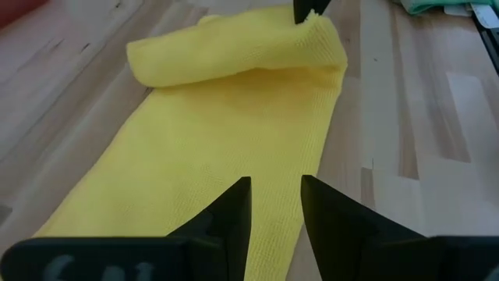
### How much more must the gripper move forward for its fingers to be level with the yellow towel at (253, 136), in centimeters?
9.5 cm

